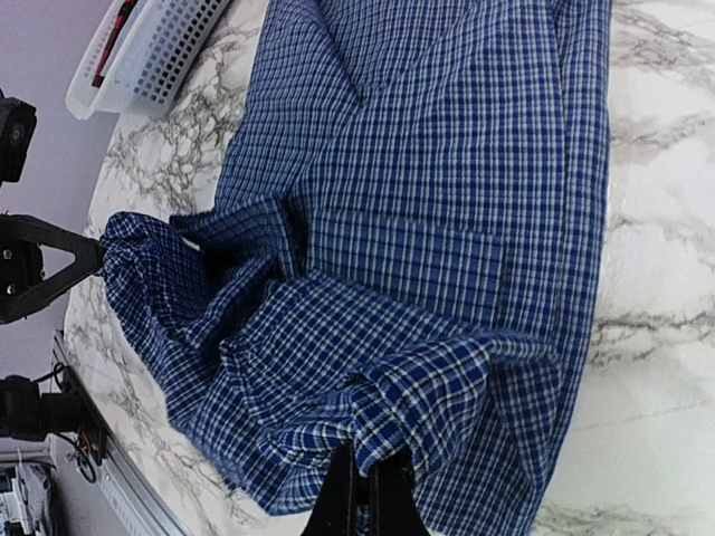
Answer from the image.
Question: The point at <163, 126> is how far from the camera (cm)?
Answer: 42.7 cm.

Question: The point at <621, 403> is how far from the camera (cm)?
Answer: 14.3 cm.

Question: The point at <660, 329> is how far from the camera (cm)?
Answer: 13.8 cm.

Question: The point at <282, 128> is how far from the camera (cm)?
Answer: 26.7 cm.

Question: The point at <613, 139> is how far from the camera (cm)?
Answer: 16.2 cm.

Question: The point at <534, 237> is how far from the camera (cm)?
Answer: 16.7 cm.

